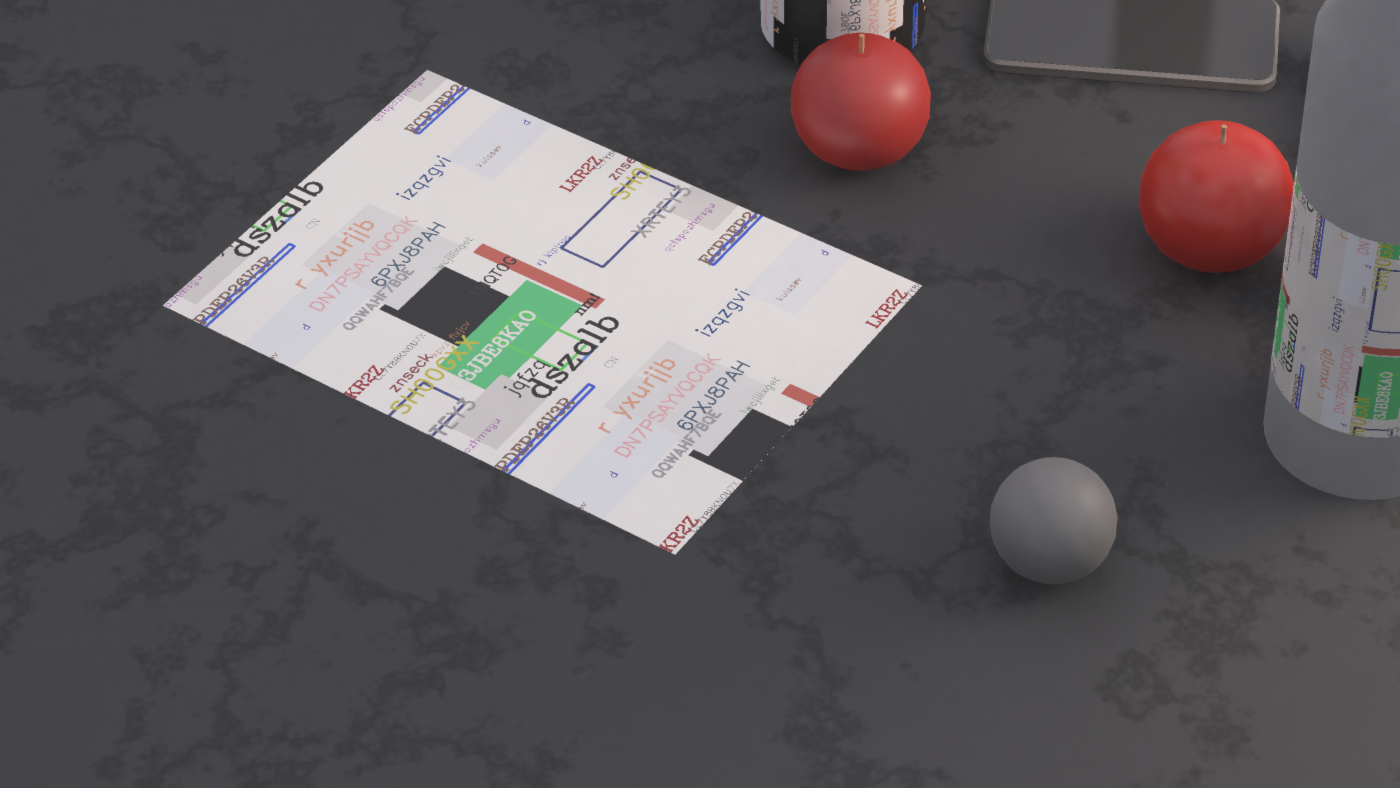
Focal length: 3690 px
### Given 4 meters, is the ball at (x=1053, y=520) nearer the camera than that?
yes

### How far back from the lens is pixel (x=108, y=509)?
approximately 1.67 meters

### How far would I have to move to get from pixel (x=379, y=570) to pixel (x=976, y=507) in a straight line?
approximately 0.27 meters

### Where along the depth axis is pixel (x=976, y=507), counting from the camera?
approximately 1.66 meters

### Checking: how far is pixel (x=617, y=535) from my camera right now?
approximately 1.65 meters

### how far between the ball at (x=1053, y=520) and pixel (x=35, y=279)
approximately 0.52 meters

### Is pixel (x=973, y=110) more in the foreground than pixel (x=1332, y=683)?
no

